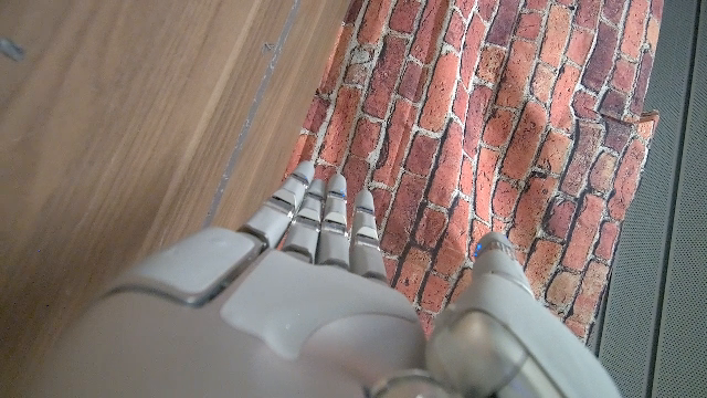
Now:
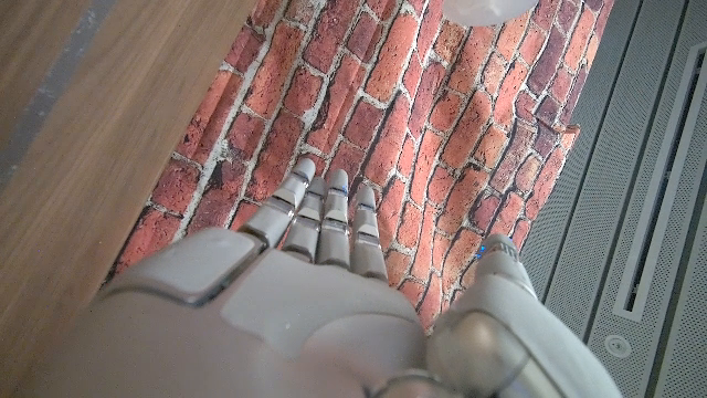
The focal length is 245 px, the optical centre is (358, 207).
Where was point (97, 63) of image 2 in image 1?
[246, 151]
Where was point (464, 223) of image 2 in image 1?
[539, 234]
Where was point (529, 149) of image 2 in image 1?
[600, 147]
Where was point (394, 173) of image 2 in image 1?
[457, 193]
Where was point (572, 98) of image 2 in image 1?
[641, 86]
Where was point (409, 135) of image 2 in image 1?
[465, 156]
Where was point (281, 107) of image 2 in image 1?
[348, 154]
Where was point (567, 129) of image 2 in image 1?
[642, 118]
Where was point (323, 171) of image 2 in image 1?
[390, 202]
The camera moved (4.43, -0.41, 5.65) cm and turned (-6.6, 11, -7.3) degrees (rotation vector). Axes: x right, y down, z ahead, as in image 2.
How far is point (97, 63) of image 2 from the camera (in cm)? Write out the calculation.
Same point in image 1: (246, 151)
Lens distortion: small, but non-square pixels can throw off triangulation
Estimated depth ~ 22.5 cm
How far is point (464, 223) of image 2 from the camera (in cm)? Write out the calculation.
Same point in image 1: (539, 234)
Lens distortion: small
With the camera's turn undone = (539, 234) rotated by (6.6, -11, 7.3) degrees = (471, 222)
Shift in x = 471 - 464 = 7 px, too small to triangulate
Estimated depth ~ 65.7 cm
